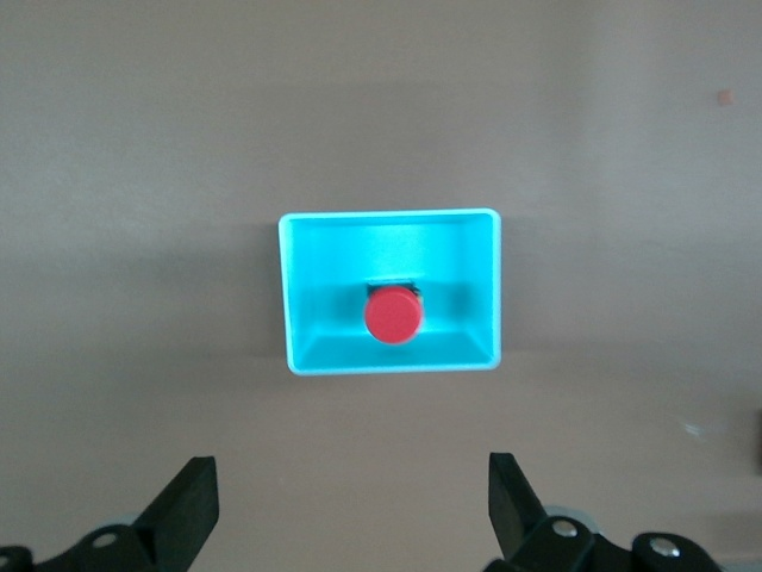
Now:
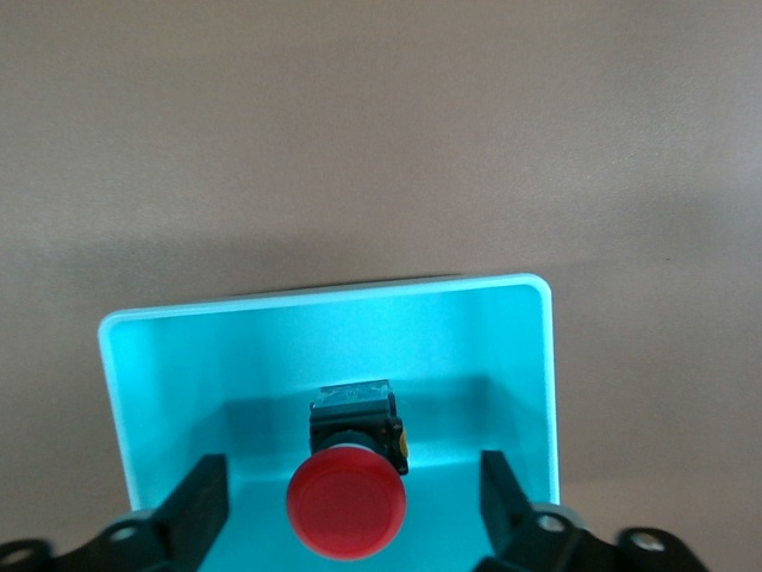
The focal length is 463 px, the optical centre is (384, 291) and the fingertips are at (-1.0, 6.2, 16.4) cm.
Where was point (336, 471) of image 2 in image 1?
[389, 295]
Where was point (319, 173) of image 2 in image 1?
[379, 154]
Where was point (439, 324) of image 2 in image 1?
[441, 248]
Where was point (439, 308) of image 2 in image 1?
[442, 238]
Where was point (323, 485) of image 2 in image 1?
[381, 302]
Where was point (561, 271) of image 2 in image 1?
[512, 219]
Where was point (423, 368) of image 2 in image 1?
[430, 274]
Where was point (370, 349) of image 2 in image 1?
[402, 259]
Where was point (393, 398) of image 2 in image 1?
[413, 283]
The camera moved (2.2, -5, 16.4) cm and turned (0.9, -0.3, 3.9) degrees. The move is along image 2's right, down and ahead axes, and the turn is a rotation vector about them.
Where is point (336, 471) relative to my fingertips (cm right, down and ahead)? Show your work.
Match in image 1: (389, 295)
Lens distortion: small
Corrected for the turn = (389, 295) rotated by (-0.9, 0.3, -3.9) degrees = (392, 302)
Parallax in y = 302 - 471 = -169 px
Pixels from centre = 302 - 291 = 11 px
Depth = (focal length × move down - pixels from centre × move ahead) / parallax = (463 × (-5) - 11 × 16.4) / (-169) = (-2315 - 180.4) / (-169) = -2495.4 / (-169) = 14.8 cm
Right of the camera = (x - centre x) × depth / focal length = (336 - 384) × 14.8 / 463 = -1.5 cm
Down from the camera = (y - centre y) × depth / focal length = (471 - 291) × 14.8 / 463 = 5.8 cm
Offset = (right, down, depth) - fingertips = (-1.5, 5.8, 14.8) - (-1.0, 6.2, 16.4) = (-0.5, -0.4, -1.6) cm
Between the fingers? yes
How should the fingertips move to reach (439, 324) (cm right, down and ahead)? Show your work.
Match in image 1: (441, 248)
Lens distortion: small
Corrected for the turn = (441, 248) rotated by (-0.9, 0.3, -3.9) degrees = (441, 251)
Parallax in y = 251 - 324 = -73 px
Pixels from centre = 251 - 291 = -40 px
Depth = (focal length × move down - pixels from centre × move ahead) / parallax = (463 × (-5) - (-40) × 16.4) / (-73) = (-2315 - (-656)) / (-73) = -1659 / (-73) = 22.7 cm
Right of the camera = (x - centre x) × depth / focal length = (439 - 384) × 22.7 / 463 = 2.7 cm
Down from the camera = (y - centre y) × depth / focal length = (324 - 291) × 22.7 / 463 = 1.6 cm
Offset = (right, down, depth) - fingertips = (2.7, 1.6, 22.7) - (-1.0, 6.2, 16.4) = (3.7, -4.6, 6.3) cm
Between the fingers? no
